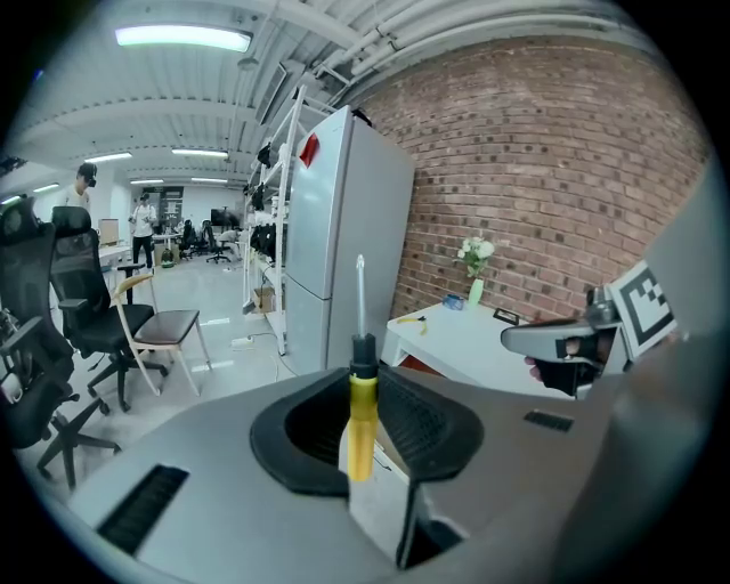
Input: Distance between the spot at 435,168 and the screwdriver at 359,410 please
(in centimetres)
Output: 119.4 cm
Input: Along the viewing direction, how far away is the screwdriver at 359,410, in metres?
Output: 0.104 m
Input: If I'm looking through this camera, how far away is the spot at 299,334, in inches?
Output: 38.9 in
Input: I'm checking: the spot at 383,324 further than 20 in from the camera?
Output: yep
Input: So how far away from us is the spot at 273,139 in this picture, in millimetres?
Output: 1156 mm
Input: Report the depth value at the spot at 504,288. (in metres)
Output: 0.691 m
